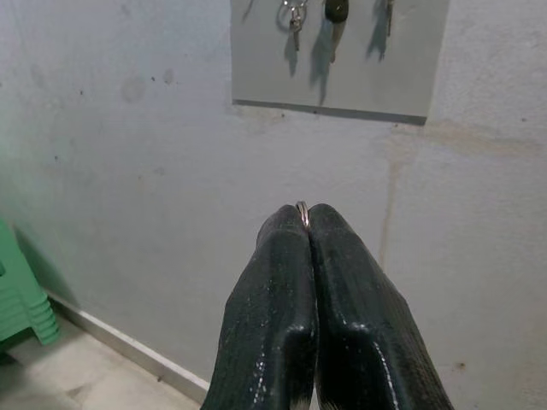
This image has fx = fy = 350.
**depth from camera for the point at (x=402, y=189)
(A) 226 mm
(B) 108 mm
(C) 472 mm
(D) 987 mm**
(C)

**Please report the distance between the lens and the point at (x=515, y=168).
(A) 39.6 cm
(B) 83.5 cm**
(A)

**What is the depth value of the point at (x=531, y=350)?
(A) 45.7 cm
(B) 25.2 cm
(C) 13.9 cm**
(A)

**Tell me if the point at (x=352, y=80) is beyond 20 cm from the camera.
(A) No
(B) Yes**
(B)

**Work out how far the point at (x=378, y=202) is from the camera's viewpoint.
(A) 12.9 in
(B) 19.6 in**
(B)

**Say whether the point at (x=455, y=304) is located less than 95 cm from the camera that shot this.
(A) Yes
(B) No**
(A)

